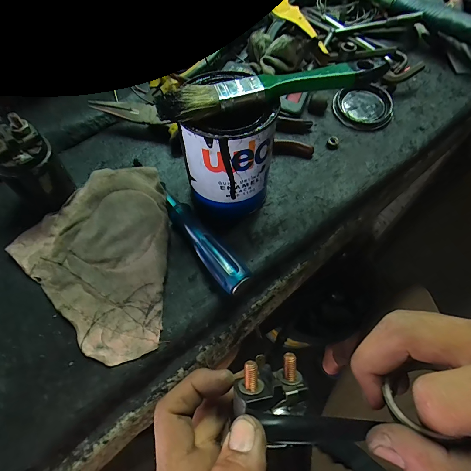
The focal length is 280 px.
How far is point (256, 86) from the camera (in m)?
0.21
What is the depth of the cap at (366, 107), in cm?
36.3
